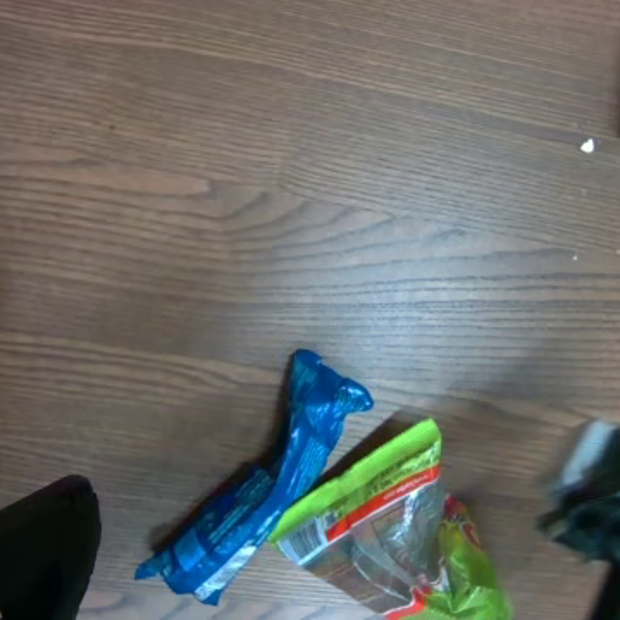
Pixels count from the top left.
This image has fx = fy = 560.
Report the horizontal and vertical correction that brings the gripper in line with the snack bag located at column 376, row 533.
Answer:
Left by 1 centimetre, down by 20 centimetres.
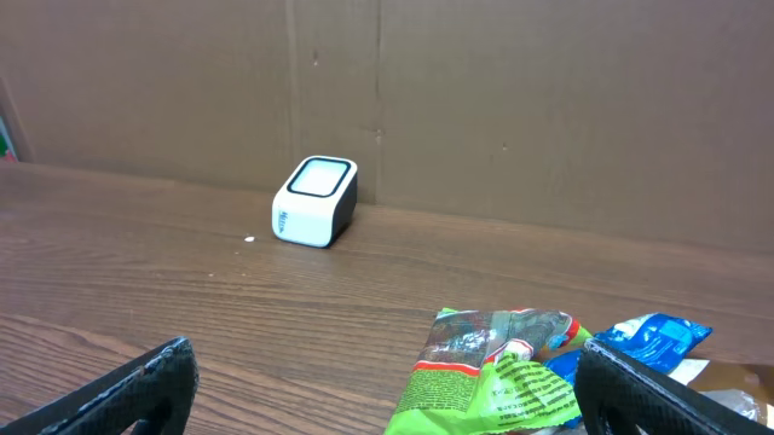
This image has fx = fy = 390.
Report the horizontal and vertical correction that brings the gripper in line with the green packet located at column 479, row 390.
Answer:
Right by 6 centimetres, down by 14 centimetres.
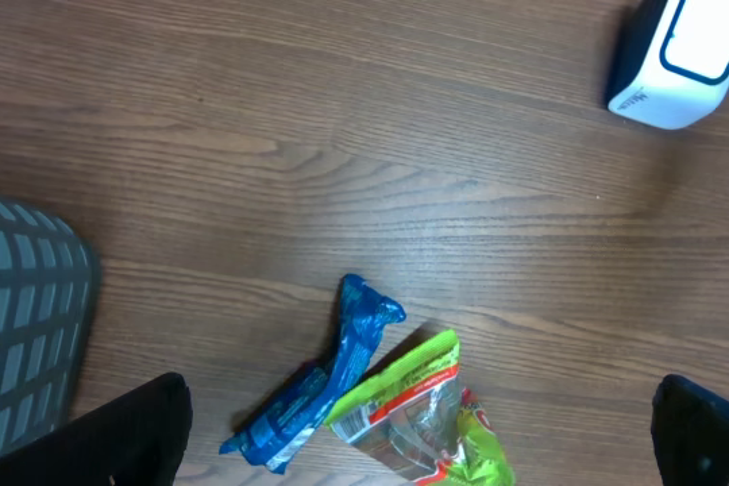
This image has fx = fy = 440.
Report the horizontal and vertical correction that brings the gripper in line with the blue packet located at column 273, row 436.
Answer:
Left by 11 centimetres, down by 21 centimetres.
